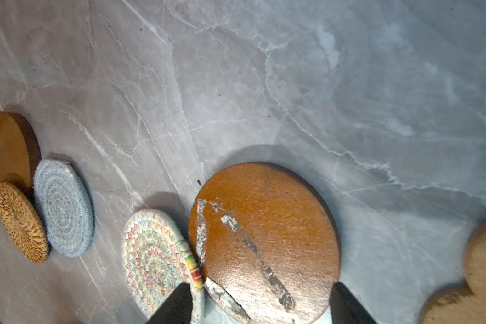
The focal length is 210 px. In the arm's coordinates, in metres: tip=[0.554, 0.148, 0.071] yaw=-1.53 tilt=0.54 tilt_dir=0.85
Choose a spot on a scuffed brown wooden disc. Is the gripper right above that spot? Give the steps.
Scuffed brown wooden disc: pixel (263, 241)
Going straight down, the gripper lands at: (288, 252)
Error right in the picture ≈ -0.017 m
Error up in the picture ≈ 0.005 m
Picture right, in the arm's axes = (cos(yaw), sin(yaw)) = (cos(-1.53), sin(-1.53)) = (0.041, -0.999)
Picture up, in the arm's axes = (-sin(yaw), cos(yaw)) = (0.999, 0.041)
Move = error right × picture right + error up × picture up = -0.017 × (0.041, -0.999) + 0.005 × (0.999, 0.041) = (0.004, 0.017) m
Target = tip + move = (0.554, 0.148) + (0.004, 0.017) = (0.558, 0.165) m
Distance to move = √(0.004² + 0.017²) = 0.017 m
Lined up (within 0.02 m)? 0.017 < 0.02, so yes
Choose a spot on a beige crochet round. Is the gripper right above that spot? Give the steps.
Beige crochet round: pixel (20, 218)
Going straight down, the gripper lands at: (288, 252)
Error right in the picture ≈ -0.346 m
Error up in the picture ≈ -0.021 m (measured parallel to the ground, though from here the point appears above the landing spot)
Picture right, in the arm's axes = (cos(yaw), sin(yaw)) = (cos(-1.53), sin(-1.53)) = (0.041, -0.999)
Picture up, in the arm's axes = (-sin(yaw), cos(yaw)) = (0.999, 0.041)
Move = error right × picture right + error up × picture up = -0.346 × (0.041, -0.999) + (-0.021) × (0.999, 0.041) = (-0.035, 0.345) m
Target = tip + move = (0.554, 0.148) + (-0.035, 0.345) = (0.519, 0.493) m
Distance to move = √((-0.035)² + 0.345²) = 0.347 m
Lined up (within 0.02 m)? 0.347 ≥ 0.02, so no
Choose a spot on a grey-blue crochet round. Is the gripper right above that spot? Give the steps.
Grey-blue crochet round: pixel (62, 200)
Going straight down, the gripper lands at: (288, 252)
Error right in the picture ≈ -0.260 m
Error up in the picture ≈ 0.008 m
Picture right, in the arm's axes = (cos(yaw), sin(yaw)) = (cos(-1.53), sin(-1.53)) = (0.041, -0.999)
Picture up, in the arm's axes = (-sin(yaw), cos(yaw)) = (0.999, 0.041)
Move = error right × picture right + error up × picture up = -0.260 × (0.041, -0.999) + 0.008 × (0.999, 0.041) = (-0.003, 0.260) m
Target = tip + move = (0.554, 0.148) + (-0.003, 0.260) = (0.551, 0.408) m
Distance to move = √((-0.003)² + 0.260²) = 0.260 m
Lined up (within 0.02 m)? 0.260 ≥ 0.02, so no
